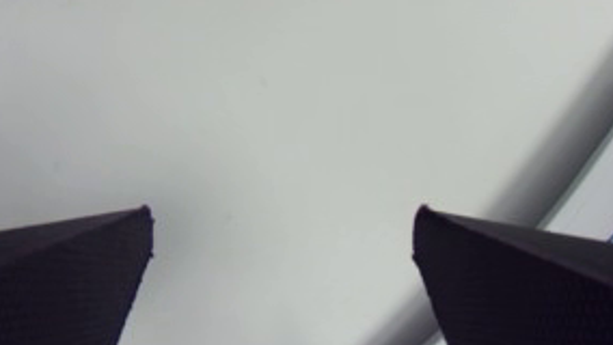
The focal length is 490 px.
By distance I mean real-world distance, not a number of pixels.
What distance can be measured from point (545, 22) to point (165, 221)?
30.1 cm

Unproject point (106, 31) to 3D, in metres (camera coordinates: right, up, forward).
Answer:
(-0.122, 0.084, 0.273)

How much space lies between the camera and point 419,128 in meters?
0.28

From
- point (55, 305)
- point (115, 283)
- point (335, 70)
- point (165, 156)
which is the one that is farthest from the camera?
point (335, 70)

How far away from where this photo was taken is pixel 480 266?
0.08 meters

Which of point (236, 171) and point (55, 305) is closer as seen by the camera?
point (55, 305)

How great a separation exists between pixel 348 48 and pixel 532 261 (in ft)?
0.80

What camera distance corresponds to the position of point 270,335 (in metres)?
0.23

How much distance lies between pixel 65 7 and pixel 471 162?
0.888 ft

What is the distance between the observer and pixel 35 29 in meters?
0.27

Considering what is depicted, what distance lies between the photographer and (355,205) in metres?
0.26

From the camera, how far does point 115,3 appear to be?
0.28 metres

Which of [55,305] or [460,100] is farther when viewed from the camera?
[460,100]

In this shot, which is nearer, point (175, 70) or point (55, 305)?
point (55, 305)

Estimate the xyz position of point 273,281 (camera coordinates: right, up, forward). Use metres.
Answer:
(-0.016, -0.055, 0.243)

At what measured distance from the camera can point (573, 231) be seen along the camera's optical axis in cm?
27.5

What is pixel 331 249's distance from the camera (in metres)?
0.25

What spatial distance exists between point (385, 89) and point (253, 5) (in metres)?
0.10

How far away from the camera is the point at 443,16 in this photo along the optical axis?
316 mm

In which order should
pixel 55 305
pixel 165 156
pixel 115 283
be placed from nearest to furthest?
pixel 55 305 < pixel 115 283 < pixel 165 156

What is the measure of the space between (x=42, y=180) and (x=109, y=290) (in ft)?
0.60

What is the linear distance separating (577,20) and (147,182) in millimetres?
339

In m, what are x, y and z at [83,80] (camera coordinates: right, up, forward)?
(-0.130, 0.050, 0.261)
